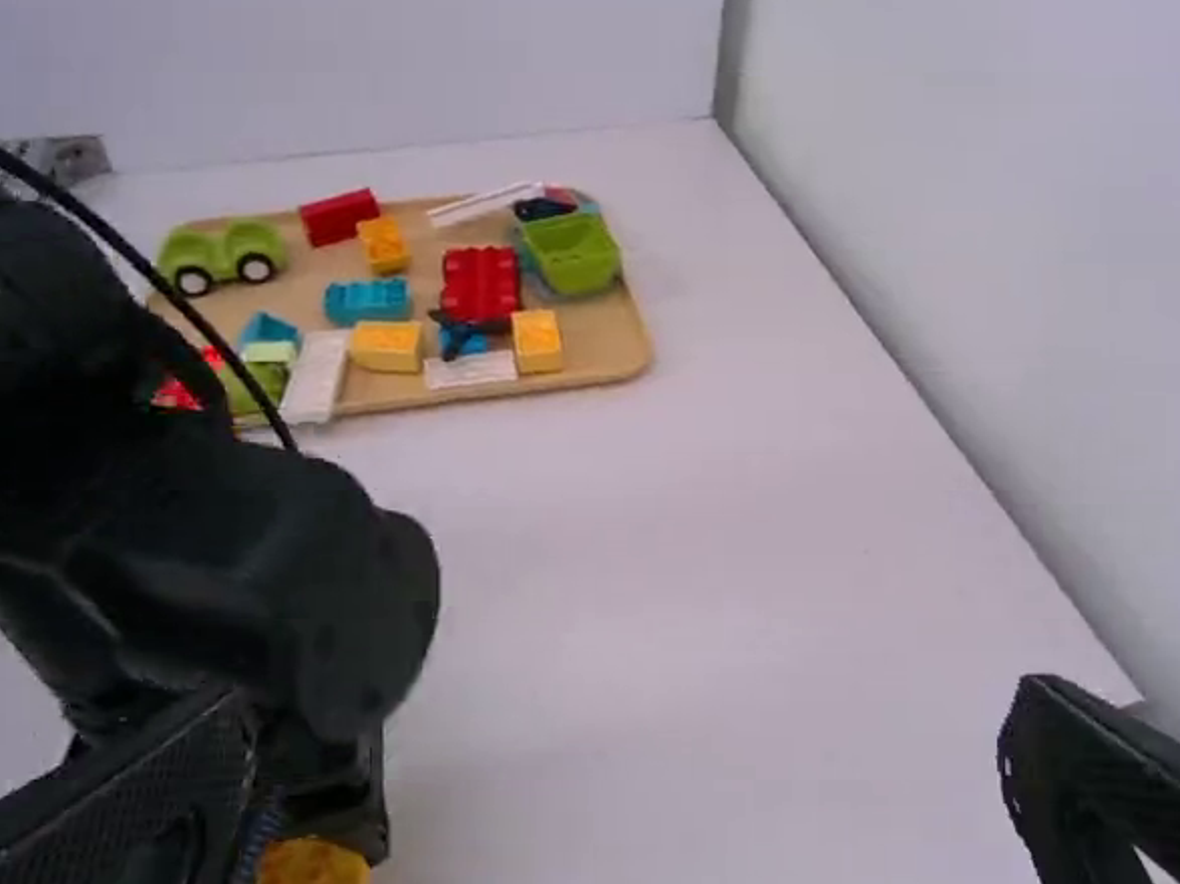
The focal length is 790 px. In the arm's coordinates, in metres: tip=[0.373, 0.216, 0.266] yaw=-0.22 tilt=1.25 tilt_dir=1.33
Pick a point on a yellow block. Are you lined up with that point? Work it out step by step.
Yellow block: pixel (310, 874)
Going straight down, the gripper lands: below the image
Gap right in the image ≈ -0.115 m
Gap up in the image ≈ 0.054 m
Image right, in the arm's axes = (cos(yaw), sin(yaw)) = (cos(-0.22), sin(-0.22)) = (0.976, -0.218)
Image up, in the arm's axes = (-sin(yaw), cos(yaw)) = (0.218, 0.976)
Move = gap right × image right + gap up × image up = -0.115 × (0.976, -0.218) + 0.054 × (0.218, 0.976) = (-0.100, 0.078) m
Target = tip + move = (0.373, 0.216) + (-0.100, 0.078) = (0.273, 0.294) m
Length of the move = √((-0.100)² + 0.078²) = 0.127 m
Lined up (within 0.02 m)? 0.127 ≥ 0.02, so no
